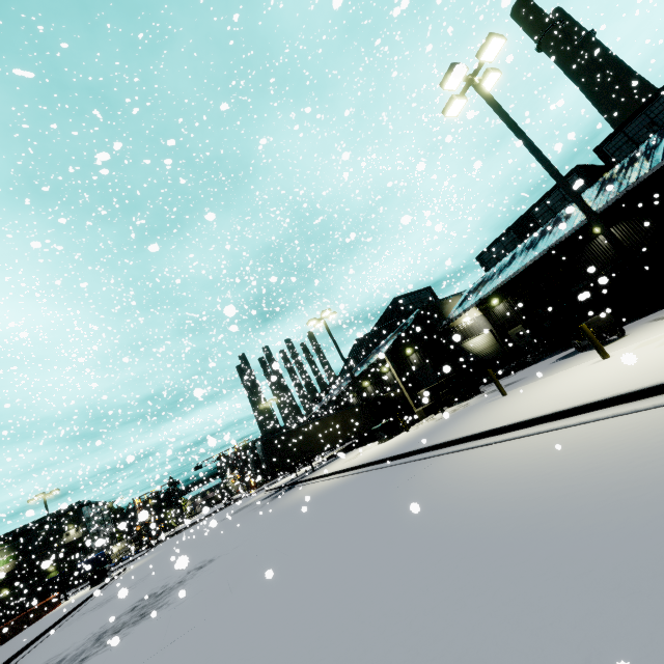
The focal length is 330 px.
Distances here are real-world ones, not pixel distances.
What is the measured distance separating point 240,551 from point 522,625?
38.7ft

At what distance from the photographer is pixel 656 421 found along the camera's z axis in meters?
4.87

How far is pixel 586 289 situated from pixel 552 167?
13.6 metres

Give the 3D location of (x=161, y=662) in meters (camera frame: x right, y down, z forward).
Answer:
(-2.91, 5.63, 5.66)

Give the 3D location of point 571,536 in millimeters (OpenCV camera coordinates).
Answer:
(2407, 2063, 3342)

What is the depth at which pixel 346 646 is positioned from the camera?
350 cm

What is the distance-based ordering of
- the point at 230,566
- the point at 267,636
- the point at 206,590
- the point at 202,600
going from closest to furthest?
1. the point at 267,636
2. the point at 202,600
3. the point at 206,590
4. the point at 230,566

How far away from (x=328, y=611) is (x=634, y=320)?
20.8m

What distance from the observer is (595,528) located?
3.28 m

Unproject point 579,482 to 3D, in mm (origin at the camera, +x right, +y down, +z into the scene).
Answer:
(3191, 1947, 4281)

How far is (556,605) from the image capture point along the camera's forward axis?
2627mm

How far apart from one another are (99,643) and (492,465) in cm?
1178

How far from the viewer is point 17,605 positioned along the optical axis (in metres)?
41.4

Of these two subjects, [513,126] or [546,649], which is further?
[513,126]

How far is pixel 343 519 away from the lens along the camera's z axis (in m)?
8.73

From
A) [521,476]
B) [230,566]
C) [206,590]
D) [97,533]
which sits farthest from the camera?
[97,533]

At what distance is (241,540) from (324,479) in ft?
21.6

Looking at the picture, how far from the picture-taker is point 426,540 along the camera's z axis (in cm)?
495

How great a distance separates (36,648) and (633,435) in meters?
22.8

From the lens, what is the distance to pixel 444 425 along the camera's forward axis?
14.1 m

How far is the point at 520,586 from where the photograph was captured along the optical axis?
3027 mm

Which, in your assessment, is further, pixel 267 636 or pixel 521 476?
pixel 521 476

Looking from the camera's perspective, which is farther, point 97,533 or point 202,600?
point 97,533
